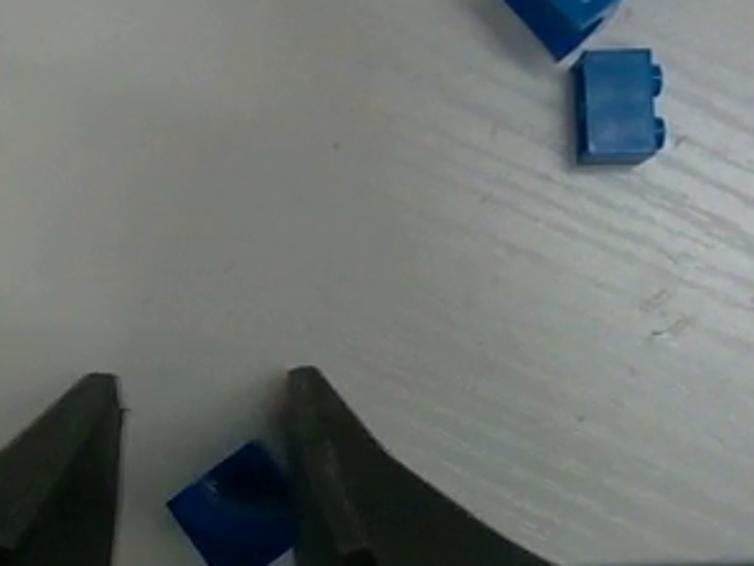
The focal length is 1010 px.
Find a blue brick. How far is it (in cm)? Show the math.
Location: (615, 79)
Opposite edges: (615, 48), (621, 162)
Size in the image = √((621 − 615)² + (162 − 48)²) = 114 px
Real size ≈ 1.7 cm
Distance from the camera = focal length × real size ÷ size in the image = 1010 × 1.7 ÷ 114 = 15.1 cm
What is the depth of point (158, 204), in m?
0.159
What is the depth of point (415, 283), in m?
0.153
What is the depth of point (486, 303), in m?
0.151
